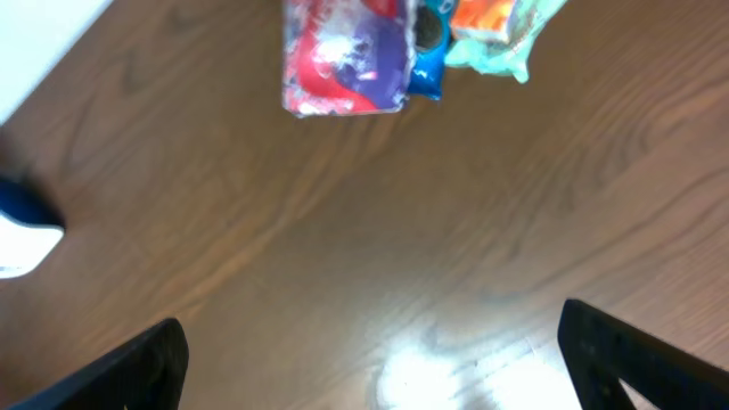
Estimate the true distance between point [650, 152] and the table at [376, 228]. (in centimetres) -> 27.6 cm
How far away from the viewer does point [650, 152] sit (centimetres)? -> 35.1 cm
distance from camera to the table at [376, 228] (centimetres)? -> 39.8 cm
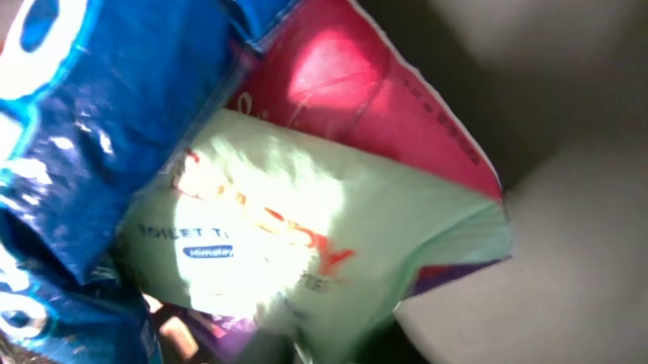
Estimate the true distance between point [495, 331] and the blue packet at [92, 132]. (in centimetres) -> 17.0 cm
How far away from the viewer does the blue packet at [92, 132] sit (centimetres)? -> 7.6 cm
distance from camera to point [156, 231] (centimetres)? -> 9.1 cm
